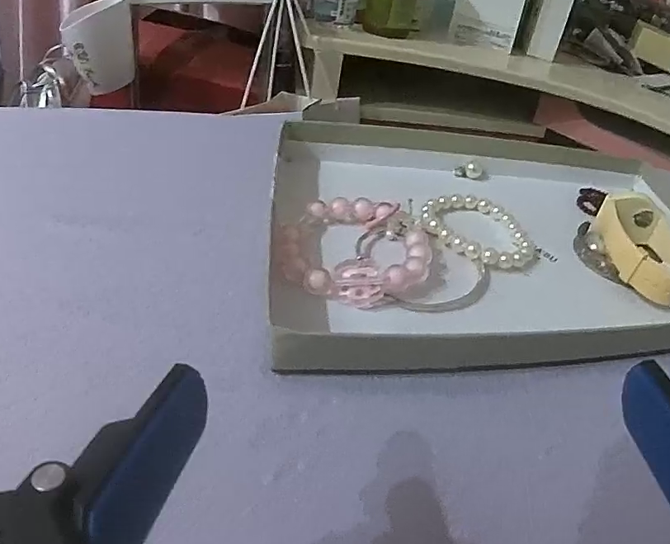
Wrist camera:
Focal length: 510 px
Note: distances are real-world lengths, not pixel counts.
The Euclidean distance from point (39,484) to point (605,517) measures 188 mm.
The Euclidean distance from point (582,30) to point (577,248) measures 786 mm.
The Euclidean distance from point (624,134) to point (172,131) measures 664 mm.
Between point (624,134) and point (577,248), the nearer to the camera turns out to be point (577,248).
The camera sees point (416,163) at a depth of 355 mm.
